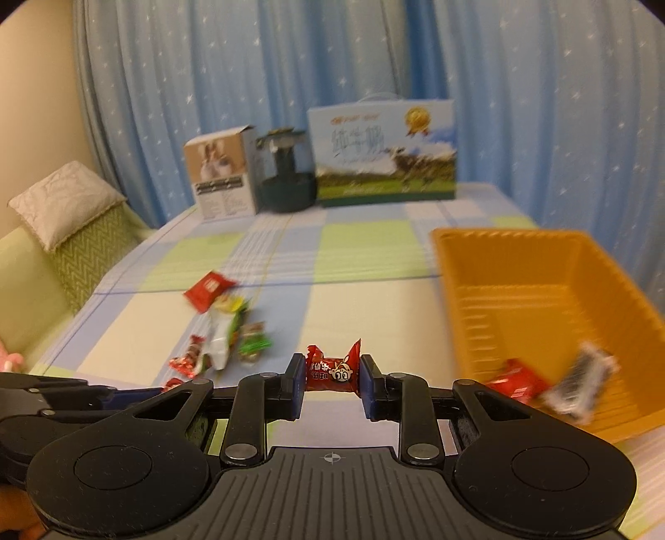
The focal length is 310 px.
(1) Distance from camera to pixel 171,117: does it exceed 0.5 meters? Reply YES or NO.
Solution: YES.
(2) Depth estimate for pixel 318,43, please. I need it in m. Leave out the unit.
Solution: 0.676
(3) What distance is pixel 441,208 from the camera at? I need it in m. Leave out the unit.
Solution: 0.546
